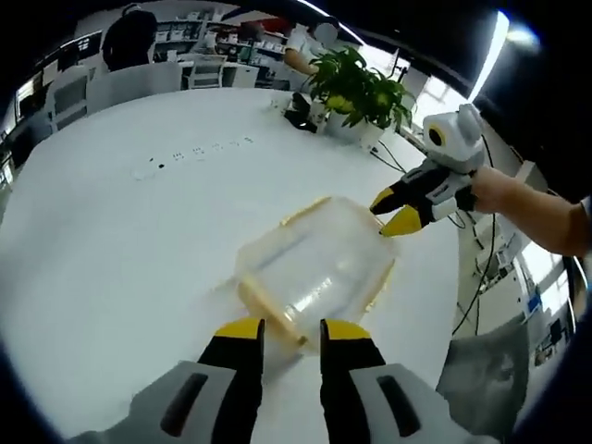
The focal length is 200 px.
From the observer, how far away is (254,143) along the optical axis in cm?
40.8

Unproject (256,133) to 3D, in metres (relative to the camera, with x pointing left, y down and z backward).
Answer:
(0.093, -0.241, -0.447)

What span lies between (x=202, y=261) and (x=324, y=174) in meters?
0.312

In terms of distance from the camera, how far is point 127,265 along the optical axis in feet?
0.521

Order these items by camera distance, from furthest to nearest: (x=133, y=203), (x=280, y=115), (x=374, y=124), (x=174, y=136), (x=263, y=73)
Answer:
(x=263, y=73)
(x=280, y=115)
(x=374, y=124)
(x=174, y=136)
(x=133, y=203)

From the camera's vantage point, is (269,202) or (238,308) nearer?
(238,308)

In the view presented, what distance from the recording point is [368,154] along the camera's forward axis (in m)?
0.633

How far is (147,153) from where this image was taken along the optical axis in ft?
0.922

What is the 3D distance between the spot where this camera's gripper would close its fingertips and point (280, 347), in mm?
83

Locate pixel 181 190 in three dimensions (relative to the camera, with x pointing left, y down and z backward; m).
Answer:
(0.167, -0.058, -0.255)

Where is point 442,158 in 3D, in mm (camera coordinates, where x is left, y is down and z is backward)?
(-185, -87, -178)

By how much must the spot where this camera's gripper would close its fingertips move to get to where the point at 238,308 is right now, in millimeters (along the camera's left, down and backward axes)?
(54, 31, -60)

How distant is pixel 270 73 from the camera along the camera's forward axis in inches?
145.44

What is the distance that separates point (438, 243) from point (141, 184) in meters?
0.673

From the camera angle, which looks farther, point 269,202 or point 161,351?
point 269,202

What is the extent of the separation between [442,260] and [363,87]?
0.532 meters

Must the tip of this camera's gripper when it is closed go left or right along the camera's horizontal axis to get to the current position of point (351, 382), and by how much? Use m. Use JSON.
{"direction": "right", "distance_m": 0.022}

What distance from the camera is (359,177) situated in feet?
1.549

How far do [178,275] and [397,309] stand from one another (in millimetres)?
297

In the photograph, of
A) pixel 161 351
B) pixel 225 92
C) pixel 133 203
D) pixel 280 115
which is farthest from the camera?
pixel 225 92

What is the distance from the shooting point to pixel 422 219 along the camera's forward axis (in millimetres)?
181

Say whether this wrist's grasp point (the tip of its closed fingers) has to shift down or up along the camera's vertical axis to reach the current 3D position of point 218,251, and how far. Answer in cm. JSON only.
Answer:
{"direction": "up", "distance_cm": 2.5}

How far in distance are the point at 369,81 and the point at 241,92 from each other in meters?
0.595

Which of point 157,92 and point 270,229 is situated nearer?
point 270,229

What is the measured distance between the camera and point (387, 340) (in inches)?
8.21

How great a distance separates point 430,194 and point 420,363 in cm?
24.2

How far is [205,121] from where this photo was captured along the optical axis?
422mm
